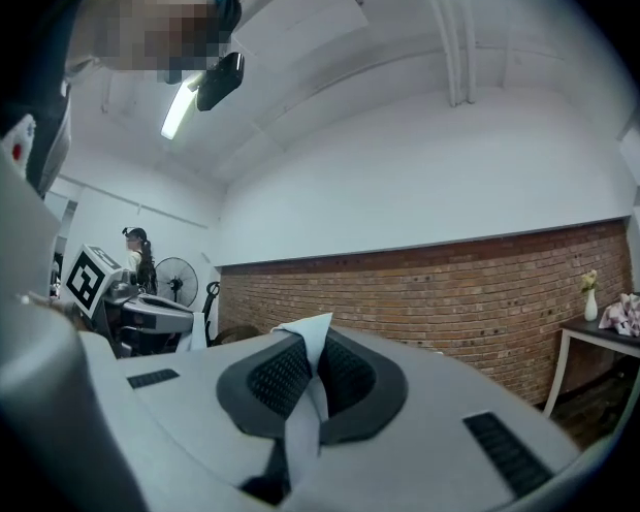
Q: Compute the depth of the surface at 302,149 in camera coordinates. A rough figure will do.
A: Approximately 180 cm
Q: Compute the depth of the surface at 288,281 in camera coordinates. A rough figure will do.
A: Approximately 168 cm
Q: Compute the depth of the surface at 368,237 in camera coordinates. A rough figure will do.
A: Approximately 115 cm
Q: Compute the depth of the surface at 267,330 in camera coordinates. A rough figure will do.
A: Approximately 171 cm
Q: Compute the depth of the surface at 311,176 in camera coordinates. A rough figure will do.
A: Approximately 160 cm
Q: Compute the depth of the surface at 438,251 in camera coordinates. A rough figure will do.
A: Approximately 98 cm
